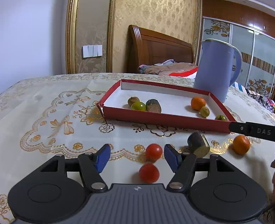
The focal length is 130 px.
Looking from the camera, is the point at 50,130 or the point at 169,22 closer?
the point at 50,130

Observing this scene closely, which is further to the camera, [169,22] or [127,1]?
[169,22]

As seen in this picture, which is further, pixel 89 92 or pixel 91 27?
pixel 91 27

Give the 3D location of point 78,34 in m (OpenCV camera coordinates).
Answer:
(-0.409, -0.546, 0.752)

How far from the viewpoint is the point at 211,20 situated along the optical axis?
8.514 feet

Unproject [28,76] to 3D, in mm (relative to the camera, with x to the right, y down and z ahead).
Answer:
(-737, -246, 645)

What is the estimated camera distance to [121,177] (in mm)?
167

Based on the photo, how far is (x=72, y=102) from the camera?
34.7 centimetres

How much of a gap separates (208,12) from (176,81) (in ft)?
12.01

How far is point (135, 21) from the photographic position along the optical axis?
1.14 m

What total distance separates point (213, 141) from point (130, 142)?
175 millimetres

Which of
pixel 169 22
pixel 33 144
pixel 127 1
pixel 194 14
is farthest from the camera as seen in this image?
pixel 194 14

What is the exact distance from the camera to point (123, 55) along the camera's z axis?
121.4 centimetres

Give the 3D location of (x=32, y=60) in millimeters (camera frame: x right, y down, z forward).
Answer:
(-703, -352, 633)

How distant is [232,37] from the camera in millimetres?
2416

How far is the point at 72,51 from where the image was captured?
2.495ft

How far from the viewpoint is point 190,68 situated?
163.0 centimetres

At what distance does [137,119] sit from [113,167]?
0.397ft

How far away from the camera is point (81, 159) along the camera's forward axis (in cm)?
8.5

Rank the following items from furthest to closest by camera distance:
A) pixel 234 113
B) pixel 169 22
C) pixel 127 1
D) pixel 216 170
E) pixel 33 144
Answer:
pixel 169 22 → pixel 127 1 → pixel 234 113 → pixel 33 144 → pixel 216 170

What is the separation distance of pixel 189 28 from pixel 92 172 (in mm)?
2916

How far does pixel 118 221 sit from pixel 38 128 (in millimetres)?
284

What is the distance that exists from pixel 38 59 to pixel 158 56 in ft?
4.12
